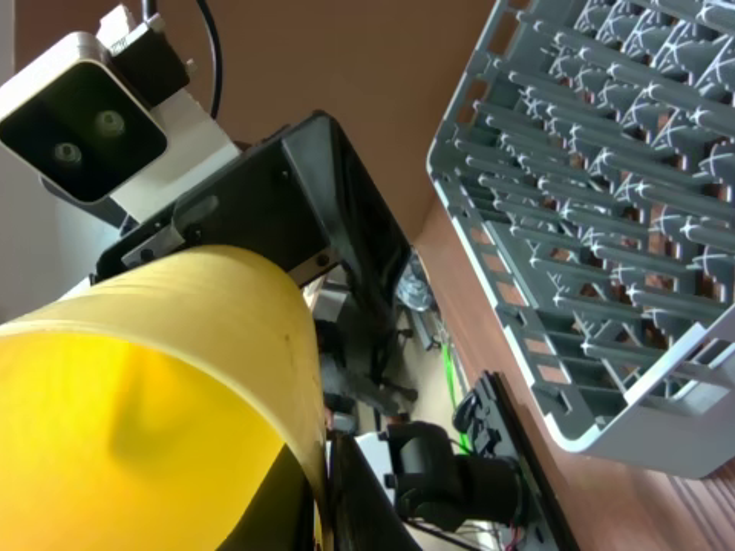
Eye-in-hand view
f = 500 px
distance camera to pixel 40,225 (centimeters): 242.7
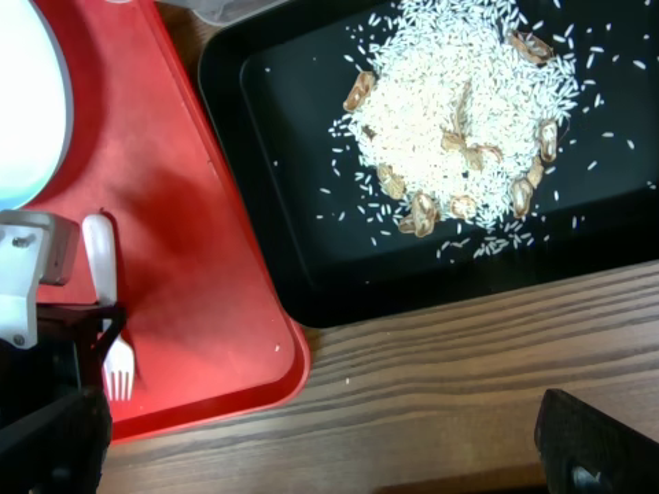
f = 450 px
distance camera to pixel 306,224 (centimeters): 30.5
